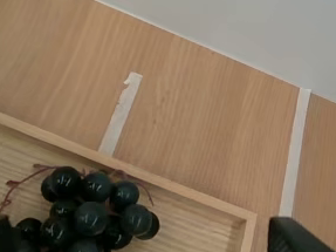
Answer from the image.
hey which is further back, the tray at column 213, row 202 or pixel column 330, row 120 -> Probably pixel column 330, row 120.
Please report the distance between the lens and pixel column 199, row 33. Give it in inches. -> I'd estimate 16.9 inches.
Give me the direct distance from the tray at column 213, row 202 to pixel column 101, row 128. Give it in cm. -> Looks like 11.1 centimeters.
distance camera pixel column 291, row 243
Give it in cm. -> The camera is 9.7 centimeters from pixel column 291, row 243.
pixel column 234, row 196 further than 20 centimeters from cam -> yes
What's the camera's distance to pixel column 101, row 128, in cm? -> Somewhere near 38.3 centimeters.
